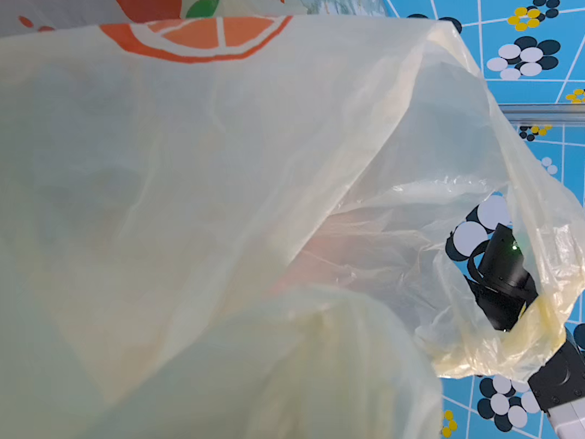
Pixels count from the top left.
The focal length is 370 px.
| the spot at (457, 408) to the spot at (502, 347) depth separation | 20 inches. |
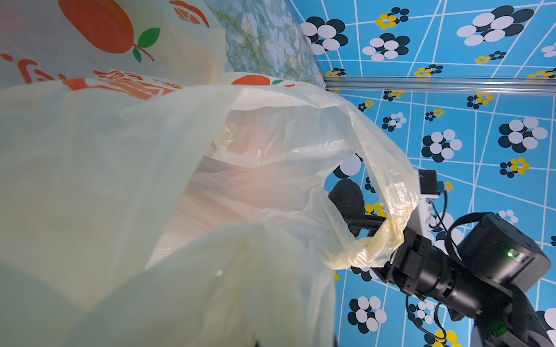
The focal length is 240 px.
| the spot at (450, 213) to the spot at (152, 56) depth separation | 18 inches. |
